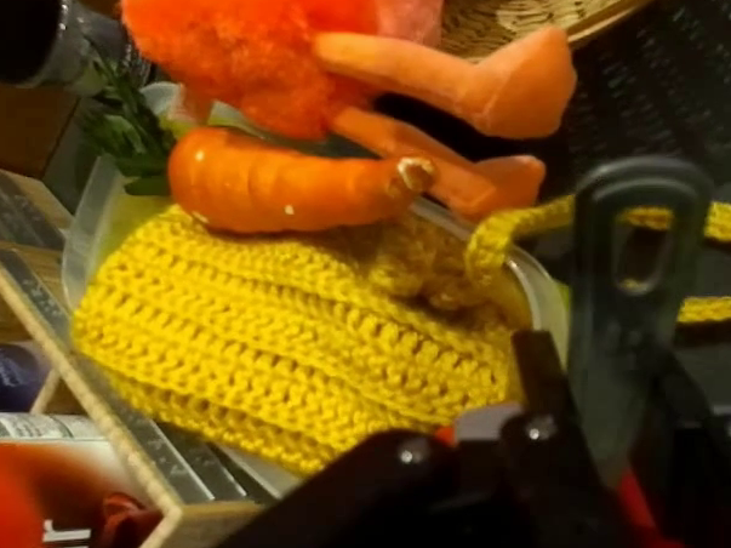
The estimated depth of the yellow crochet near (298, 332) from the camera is 31.5 cm.
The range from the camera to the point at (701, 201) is 12.9 cm.
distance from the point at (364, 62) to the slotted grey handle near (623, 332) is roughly 15.7 cm
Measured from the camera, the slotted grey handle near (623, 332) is 14.3 cm away.
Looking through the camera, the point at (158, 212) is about 39.6 cm away.
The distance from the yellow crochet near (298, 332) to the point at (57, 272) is 18.0 cm.
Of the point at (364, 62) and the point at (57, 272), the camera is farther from the point at (57, 272).
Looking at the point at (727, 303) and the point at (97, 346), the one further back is the point at (97, 346).
